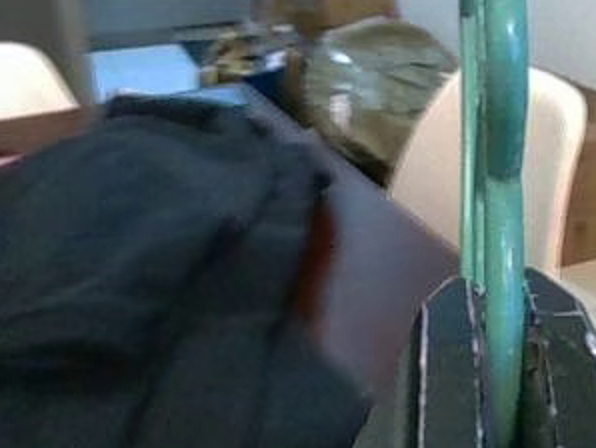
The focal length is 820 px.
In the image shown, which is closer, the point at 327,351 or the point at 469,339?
the point at 469,339

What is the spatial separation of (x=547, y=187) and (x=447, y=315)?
64.4 centimetres

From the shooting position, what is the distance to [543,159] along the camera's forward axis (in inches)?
27.97

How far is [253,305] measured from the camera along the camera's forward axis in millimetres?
468

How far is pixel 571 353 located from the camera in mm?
80

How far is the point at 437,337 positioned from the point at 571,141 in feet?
2.124

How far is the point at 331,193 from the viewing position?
0.709 m

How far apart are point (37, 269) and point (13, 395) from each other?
0.065m

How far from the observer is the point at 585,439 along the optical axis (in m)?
0.071

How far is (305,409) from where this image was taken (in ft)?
1.357

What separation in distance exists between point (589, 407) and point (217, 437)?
335mm

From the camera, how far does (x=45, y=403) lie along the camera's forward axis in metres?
0.409

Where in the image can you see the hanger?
[499, 123]

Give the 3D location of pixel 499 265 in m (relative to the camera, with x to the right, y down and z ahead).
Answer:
(0.021, 0.004, 0.083)

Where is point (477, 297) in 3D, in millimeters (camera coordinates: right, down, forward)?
(20, 8, 88)

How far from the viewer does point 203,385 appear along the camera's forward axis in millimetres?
415
